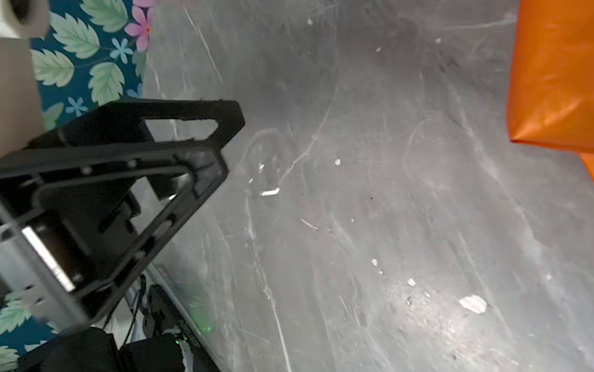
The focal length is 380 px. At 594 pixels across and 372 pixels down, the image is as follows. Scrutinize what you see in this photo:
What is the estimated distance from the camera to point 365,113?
253 mm

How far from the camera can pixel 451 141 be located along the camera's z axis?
8.36 inches

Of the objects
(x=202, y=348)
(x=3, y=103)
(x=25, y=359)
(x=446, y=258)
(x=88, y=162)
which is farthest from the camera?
(x=202, y=348)

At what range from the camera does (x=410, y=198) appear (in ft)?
0.752

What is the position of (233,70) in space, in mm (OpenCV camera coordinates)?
(-60, -103, 359)

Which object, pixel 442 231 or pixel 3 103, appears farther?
pixel 442 231

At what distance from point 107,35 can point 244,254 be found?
39.8cm

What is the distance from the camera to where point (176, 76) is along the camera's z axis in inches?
17.34

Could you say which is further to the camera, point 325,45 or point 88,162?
point 325,45

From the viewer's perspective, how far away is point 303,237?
0.959 feet

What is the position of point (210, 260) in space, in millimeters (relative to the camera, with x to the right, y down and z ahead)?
(-90, 74, 387)

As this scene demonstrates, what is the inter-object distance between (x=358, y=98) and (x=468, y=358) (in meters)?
0.161

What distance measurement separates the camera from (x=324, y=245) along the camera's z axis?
27.7 cm

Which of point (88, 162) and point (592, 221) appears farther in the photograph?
point (592, 221)

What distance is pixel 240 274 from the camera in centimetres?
34.9

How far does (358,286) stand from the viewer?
0.254 metres

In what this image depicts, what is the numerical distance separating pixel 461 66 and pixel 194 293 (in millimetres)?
333

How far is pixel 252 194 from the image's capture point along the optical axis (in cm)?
33.8

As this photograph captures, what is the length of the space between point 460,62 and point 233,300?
0.881ft

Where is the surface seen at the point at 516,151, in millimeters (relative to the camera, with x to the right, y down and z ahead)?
(108, -15, 190)

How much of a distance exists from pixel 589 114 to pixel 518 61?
0.027 m

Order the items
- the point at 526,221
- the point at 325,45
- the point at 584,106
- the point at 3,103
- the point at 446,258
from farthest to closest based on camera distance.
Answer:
1. the point at 325,45
2. the point at 446,258
3. the point at 526,221
4. the point at 3,103
5. the point at 584,106

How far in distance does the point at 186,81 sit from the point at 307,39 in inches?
7.29
